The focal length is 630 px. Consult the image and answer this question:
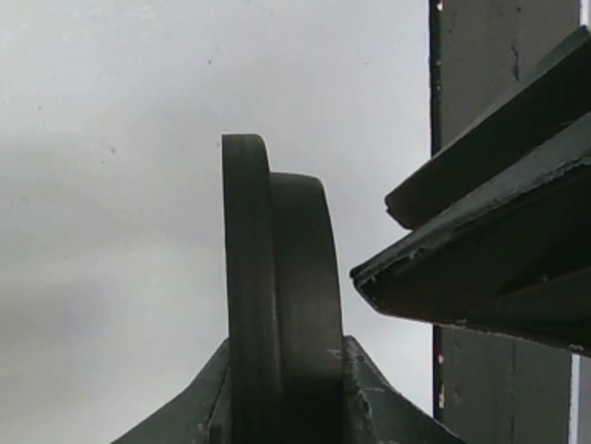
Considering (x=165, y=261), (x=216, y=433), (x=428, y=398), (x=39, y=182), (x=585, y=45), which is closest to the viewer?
(x=216, y=433)

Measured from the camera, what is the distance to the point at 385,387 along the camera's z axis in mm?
107

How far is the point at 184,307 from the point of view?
0.31 m

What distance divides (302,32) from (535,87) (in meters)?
0.17

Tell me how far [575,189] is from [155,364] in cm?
22.7

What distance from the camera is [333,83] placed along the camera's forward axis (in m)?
0.34

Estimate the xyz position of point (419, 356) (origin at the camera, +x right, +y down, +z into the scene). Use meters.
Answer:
(0.077, 0.084, 0.380)

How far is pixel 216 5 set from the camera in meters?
0.31

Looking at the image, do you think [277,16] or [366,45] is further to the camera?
[366,45]

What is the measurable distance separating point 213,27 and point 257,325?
23.6 centimetres

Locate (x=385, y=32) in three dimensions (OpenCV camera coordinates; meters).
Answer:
(0.050, -0.105, 0.357)

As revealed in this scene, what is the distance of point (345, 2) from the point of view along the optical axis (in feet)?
1.13

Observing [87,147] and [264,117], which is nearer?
[87,147]

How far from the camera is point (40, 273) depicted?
0.28m

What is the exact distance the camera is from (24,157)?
0.894 ft

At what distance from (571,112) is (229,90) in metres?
0.18

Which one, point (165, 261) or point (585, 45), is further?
point (165, 261)

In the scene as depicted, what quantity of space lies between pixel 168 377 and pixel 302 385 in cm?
21.2

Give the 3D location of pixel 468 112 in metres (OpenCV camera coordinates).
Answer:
(0.105, -0.066, 0.385)

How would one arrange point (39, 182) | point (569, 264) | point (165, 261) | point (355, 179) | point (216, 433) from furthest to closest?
1. point (355, 179)
2. point (165, 261)
3. point (39, 182)
4. point (569, 264)
5. point (216, 433)

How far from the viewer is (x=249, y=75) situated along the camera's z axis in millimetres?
320

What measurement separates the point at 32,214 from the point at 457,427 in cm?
28.7

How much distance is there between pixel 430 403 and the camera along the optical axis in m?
0.39
